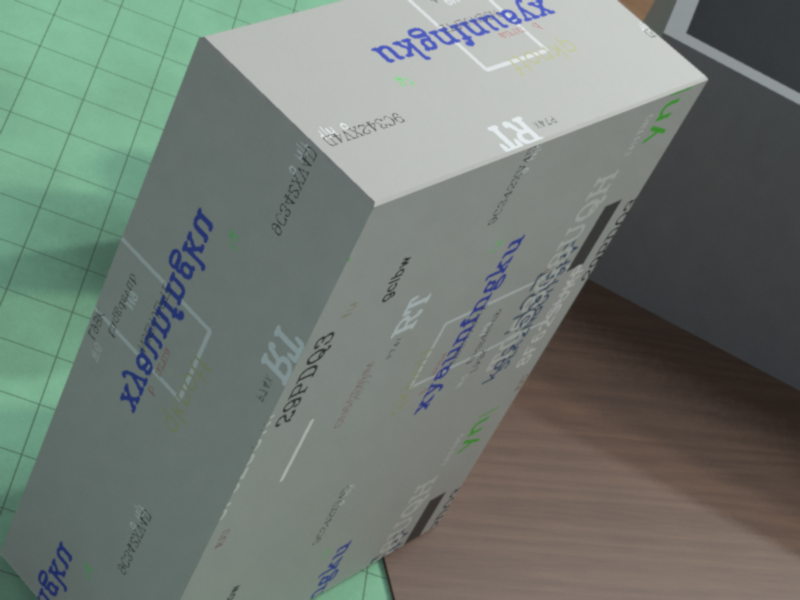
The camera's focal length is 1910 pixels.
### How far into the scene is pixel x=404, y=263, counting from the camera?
48.3 centimetres

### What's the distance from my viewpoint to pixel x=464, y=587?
66.1 centimetres

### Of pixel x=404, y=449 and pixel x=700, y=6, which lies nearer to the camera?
pixel x=404, y=449

